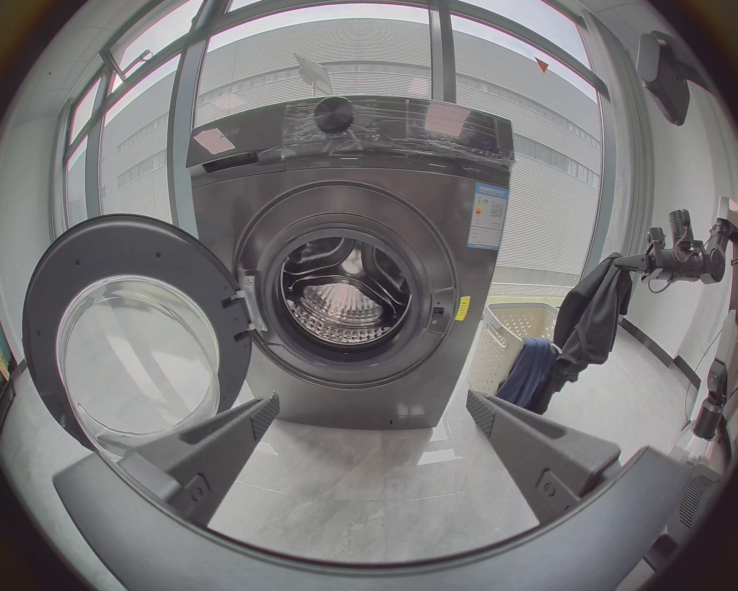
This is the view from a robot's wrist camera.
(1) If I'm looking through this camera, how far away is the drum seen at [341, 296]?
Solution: approximately 69.8 cm
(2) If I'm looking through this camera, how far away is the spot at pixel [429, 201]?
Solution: approximately 28.8 cm
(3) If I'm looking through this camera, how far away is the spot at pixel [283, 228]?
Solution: approximately 32.1 cm
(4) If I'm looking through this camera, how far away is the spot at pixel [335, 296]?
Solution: approximately 69.8 cm
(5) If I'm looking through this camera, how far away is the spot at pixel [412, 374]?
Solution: approximately 45.0 cm
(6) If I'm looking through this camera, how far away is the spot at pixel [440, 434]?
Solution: approximately 56.5 cm
